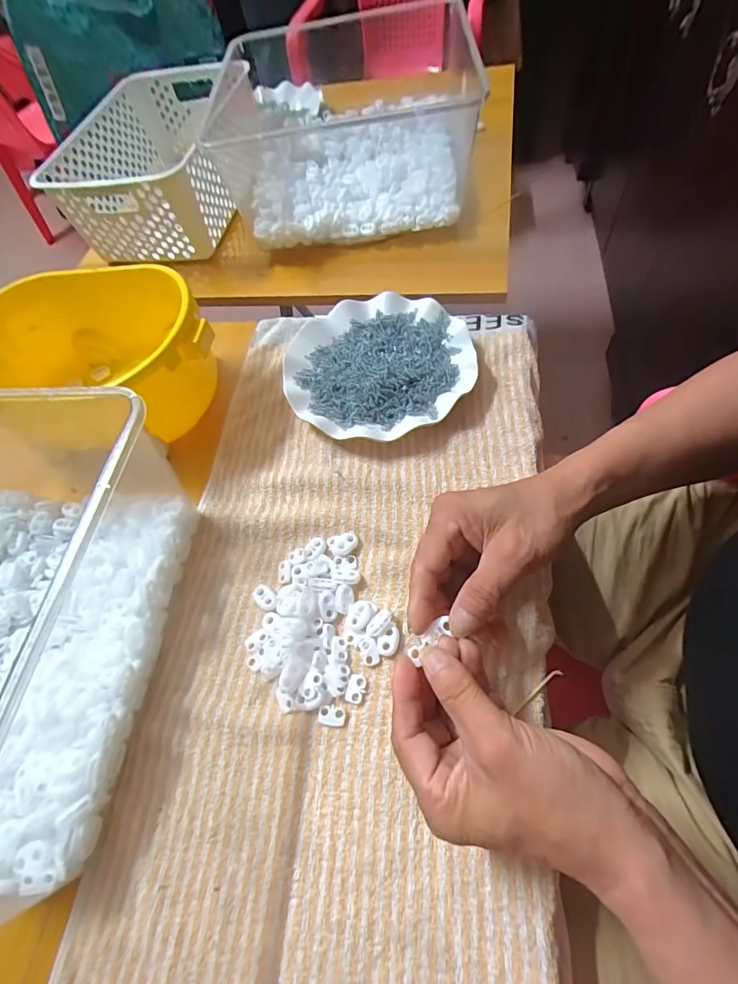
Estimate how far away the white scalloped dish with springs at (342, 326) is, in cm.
44.2
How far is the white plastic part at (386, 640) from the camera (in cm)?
32.8
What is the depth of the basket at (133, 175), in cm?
62.6
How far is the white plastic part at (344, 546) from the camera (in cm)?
36.7
